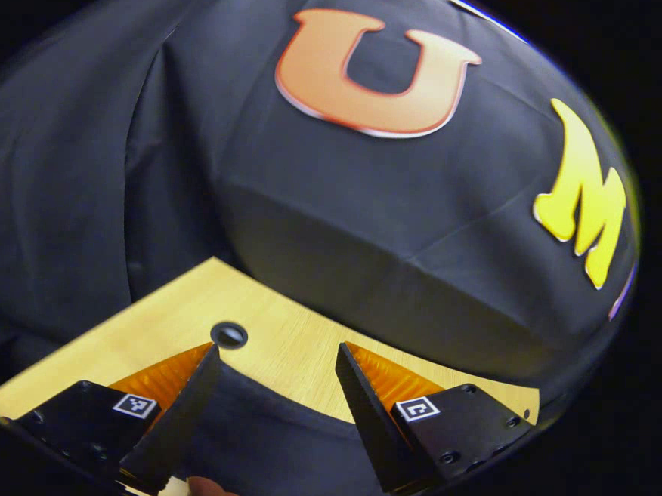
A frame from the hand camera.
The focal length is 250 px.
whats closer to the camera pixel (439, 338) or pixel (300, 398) pixel (300, 398)
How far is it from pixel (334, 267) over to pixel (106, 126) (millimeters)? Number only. 531
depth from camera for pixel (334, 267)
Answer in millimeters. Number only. 392
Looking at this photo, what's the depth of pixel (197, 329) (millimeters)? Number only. 322
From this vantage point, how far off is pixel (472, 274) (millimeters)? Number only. 335
